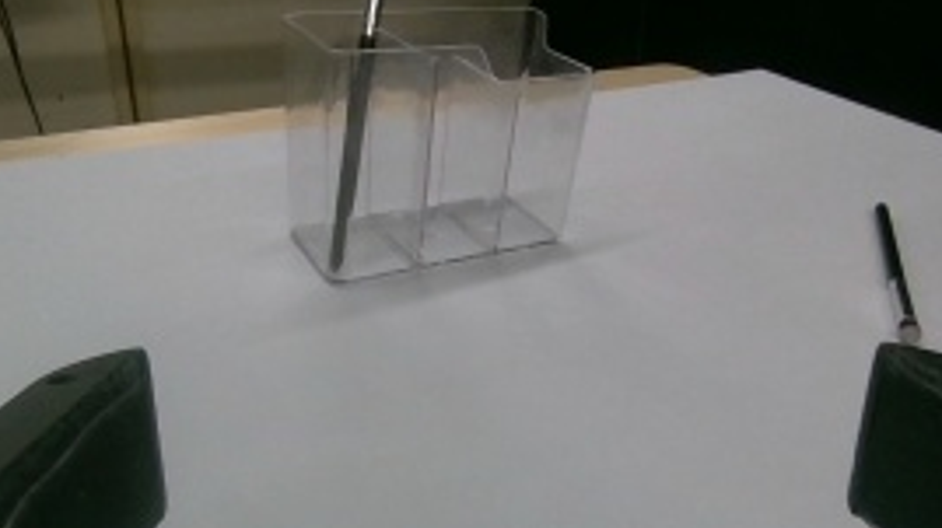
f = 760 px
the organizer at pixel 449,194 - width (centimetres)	13
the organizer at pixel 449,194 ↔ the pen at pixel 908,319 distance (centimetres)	21
